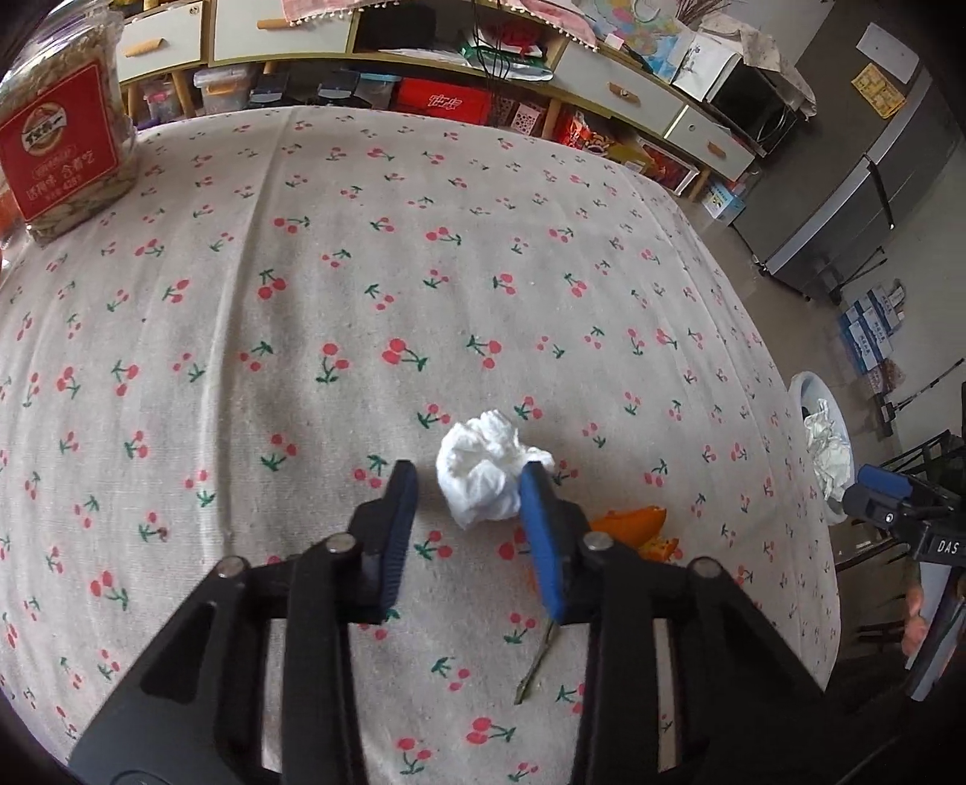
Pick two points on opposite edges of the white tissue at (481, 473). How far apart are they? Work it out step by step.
Physical size: about 3.4 cm
Edge pixels: (450, 511), (517, 431)
Size in the image = sqrt((517 - 450)^2 + (511 - 431)^2) = 104 px
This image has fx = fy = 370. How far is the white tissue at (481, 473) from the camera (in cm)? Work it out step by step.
Distance from the camera = focal length * physical size / size in the image = 370 * 3.4 / 104 = 12.1 cm
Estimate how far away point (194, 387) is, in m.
0.107
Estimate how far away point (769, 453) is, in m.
0.189
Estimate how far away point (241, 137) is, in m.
0.173
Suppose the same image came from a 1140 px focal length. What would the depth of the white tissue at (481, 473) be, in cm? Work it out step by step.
Distance from the camera = focal length * physical size / size in the image = 1140 * 3.4 / 104 = 37.3 cm
